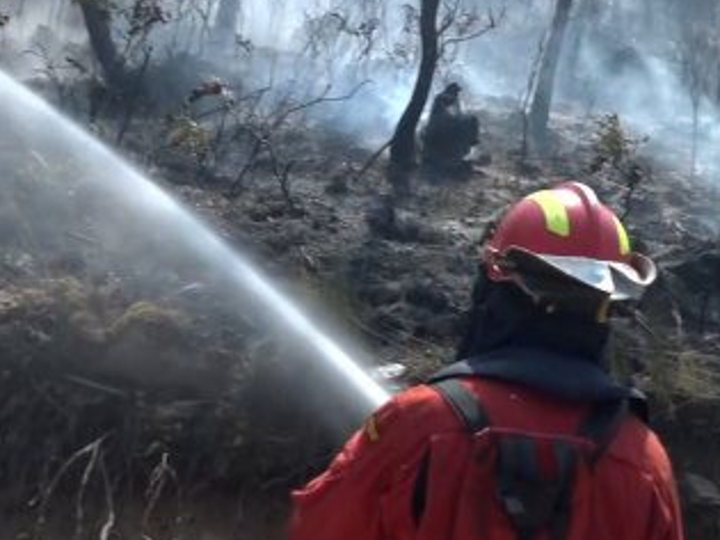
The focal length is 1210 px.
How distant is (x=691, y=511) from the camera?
4.95 meters

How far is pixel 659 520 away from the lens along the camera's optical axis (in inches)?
90.8

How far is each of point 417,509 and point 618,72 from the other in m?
17.5

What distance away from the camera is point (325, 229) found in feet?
23.9

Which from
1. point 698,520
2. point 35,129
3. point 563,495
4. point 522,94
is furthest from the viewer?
point 522,94

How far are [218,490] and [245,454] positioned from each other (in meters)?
0.18

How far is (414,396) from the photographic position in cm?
228

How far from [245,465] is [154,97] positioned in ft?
19.5

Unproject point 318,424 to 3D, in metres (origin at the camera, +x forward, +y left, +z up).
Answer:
(5.06, 0.17, -0.64)

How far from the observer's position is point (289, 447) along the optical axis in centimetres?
504

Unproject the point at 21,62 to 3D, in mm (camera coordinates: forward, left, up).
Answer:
(10902, 2920, 1795)

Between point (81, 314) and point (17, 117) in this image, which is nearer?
point (81, 314)

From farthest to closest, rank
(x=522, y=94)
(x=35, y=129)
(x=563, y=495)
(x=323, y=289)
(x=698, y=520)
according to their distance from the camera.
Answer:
1. (x=522, y=94)
2. (x=35, y=129)
3. (x=323, y=289)
4. (x=698, y=520)
5. (x=563, y=495)

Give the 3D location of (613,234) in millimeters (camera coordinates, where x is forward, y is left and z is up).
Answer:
(2376, -503, 71)

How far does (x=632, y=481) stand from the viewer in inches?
89.0

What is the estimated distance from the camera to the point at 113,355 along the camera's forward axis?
5.34 m

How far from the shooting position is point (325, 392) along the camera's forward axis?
5.13 metres

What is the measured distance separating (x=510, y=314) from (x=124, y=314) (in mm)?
3392

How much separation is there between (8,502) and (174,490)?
0.66 meters

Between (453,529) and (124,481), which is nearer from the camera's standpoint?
(453,529)

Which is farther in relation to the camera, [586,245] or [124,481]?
[124,481]

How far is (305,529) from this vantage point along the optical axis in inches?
92.3

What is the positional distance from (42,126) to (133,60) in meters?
2.75
